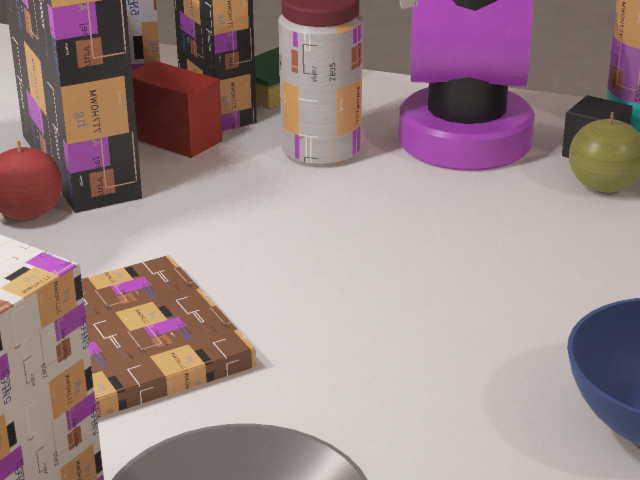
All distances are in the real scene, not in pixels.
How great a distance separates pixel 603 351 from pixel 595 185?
0.26m

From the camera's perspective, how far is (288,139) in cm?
115.7

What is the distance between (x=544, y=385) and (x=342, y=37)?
37.3cm

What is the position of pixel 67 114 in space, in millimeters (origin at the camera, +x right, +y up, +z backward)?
(-201, 100, -1045)

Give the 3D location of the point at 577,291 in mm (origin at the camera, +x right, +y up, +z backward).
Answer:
(192, -38, -978)

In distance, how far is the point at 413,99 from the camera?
1201 millimetres

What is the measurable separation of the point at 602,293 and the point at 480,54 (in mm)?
249

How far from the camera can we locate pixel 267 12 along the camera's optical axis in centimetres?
404.1

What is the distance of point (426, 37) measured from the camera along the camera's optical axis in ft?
3.64

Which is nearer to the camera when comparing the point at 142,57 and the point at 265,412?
the point at 265,412

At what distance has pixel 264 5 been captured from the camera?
161.28 inches

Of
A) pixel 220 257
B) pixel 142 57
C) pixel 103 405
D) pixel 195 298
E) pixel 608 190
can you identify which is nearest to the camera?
pixel 103 405

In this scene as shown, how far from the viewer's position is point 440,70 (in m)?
1.12

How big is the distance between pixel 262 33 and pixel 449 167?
280.3cm

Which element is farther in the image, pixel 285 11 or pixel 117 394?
pixel 285 11

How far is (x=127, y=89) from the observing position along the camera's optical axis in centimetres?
105.8

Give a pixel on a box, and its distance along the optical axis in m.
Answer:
[177, 108], 1.160 m

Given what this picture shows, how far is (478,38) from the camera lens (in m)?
1.10
